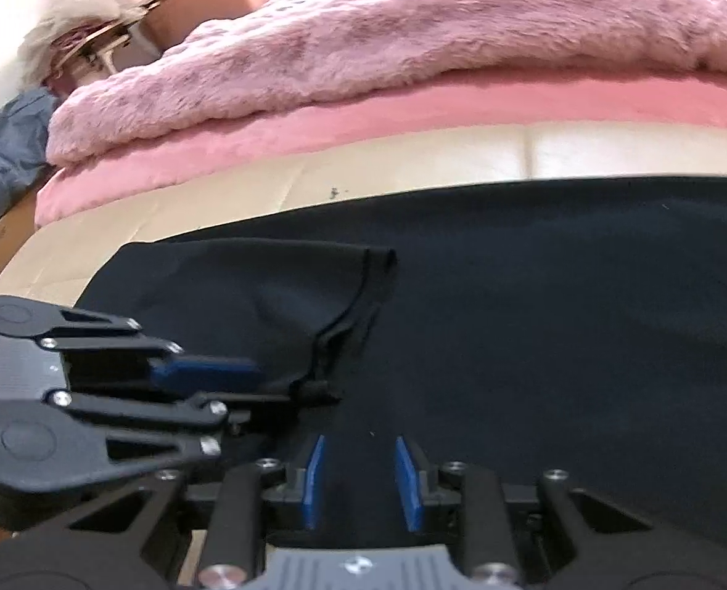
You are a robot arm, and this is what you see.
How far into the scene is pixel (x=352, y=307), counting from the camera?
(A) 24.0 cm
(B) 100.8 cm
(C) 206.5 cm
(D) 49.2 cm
(A) 24.0 cm
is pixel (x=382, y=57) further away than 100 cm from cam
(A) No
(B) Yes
(A) No
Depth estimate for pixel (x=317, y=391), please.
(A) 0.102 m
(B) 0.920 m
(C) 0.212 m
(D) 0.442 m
(C) 0.212 m
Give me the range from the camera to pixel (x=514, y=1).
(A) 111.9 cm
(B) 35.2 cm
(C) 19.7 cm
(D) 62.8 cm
(B) 35.2 cm
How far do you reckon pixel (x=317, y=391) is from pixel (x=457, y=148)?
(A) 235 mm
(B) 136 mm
(A) 235 mm
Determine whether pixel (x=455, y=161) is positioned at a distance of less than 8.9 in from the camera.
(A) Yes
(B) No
(B) No
